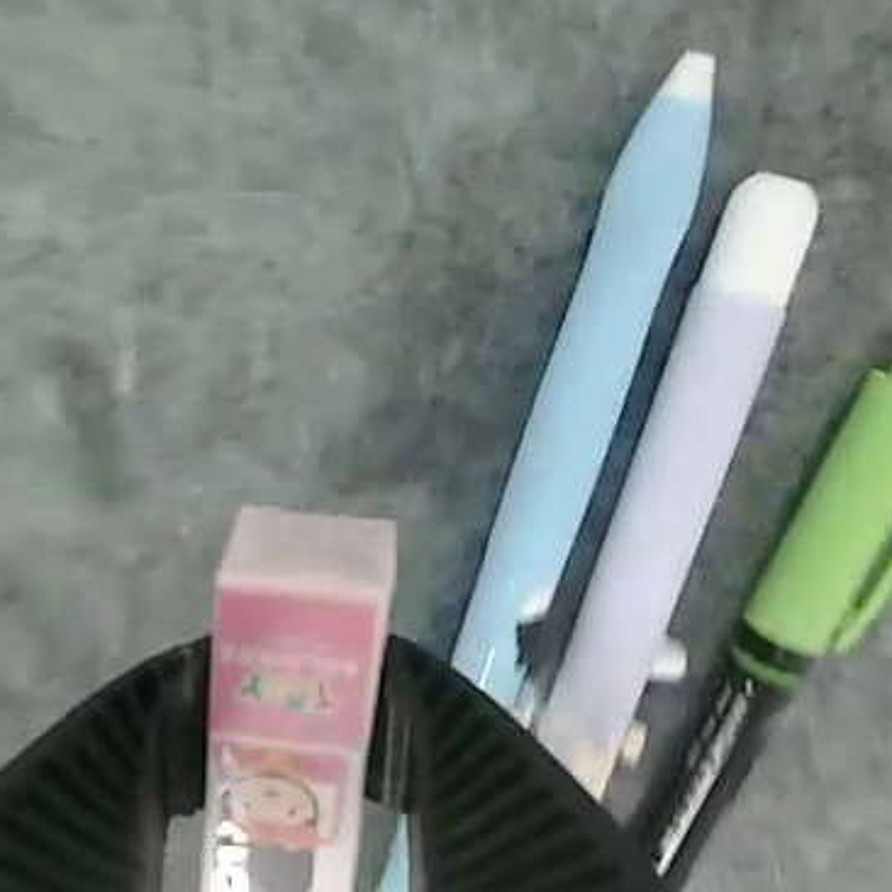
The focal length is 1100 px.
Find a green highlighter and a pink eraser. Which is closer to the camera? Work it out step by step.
Green highlighter: at (866, 513), depth: about 15.5 cm
Pink eraser: at (303, 588), depth: about 11.3 cm
Compare the depths: 11.3 < 15.5
Closer: pink eraser
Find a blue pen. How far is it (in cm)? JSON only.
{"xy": [656, 184], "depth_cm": 14.2}
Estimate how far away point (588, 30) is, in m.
0.146
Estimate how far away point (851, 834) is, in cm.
18.4
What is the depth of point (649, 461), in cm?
15.6
